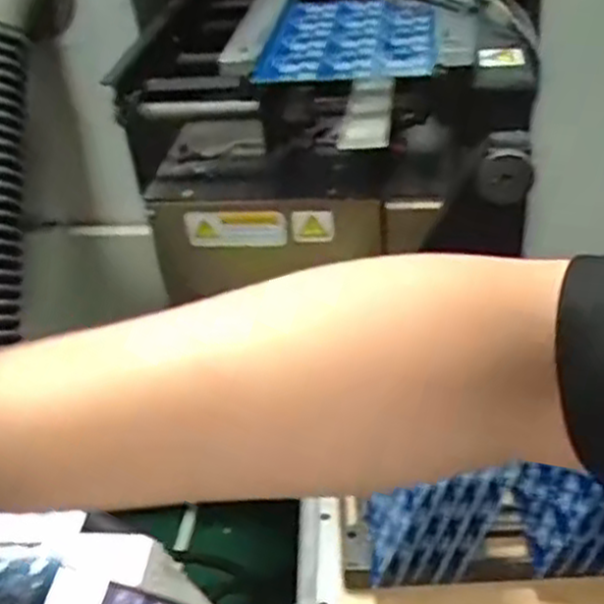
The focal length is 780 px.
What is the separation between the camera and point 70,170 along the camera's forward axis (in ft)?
3.322

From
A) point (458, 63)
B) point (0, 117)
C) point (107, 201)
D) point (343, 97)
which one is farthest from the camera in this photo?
point (107, 201)

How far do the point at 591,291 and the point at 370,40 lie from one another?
0.435 metres

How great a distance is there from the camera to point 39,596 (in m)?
0.276

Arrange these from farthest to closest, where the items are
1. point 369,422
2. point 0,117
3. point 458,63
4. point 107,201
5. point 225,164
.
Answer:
1. point 107,201
2. point 225,164
3. point 0,117
4. point 458,63
5. point 369,422

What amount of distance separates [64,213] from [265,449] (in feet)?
3.033

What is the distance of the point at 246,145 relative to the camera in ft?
2.785

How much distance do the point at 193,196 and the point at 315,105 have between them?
0.524 feet

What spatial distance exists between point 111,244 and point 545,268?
2.836 ft

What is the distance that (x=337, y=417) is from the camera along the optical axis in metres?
0.253

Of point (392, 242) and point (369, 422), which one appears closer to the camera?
point (369, 422)

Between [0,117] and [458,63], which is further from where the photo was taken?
[0,117]

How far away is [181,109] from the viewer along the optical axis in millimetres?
783

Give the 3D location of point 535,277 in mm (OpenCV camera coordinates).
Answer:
(85, -9, 284)

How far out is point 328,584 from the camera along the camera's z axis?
63.8 cm

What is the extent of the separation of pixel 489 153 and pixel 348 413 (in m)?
0.466

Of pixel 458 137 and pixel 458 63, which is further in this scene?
pixel 458 137

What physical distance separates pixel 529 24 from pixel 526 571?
1.654ft

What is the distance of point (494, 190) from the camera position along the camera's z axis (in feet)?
2.232

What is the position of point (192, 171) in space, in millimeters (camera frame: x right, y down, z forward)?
(-119, -143, 854)

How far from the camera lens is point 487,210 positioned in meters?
0.722

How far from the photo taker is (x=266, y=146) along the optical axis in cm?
80.9

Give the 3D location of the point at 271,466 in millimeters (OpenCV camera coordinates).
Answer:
(-10, 55, 258)
